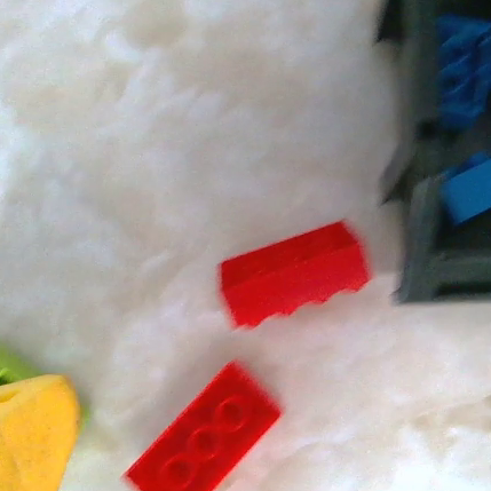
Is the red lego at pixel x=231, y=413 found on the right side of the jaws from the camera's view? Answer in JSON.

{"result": false}

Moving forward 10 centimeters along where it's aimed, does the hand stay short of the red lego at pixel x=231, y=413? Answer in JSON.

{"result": false}

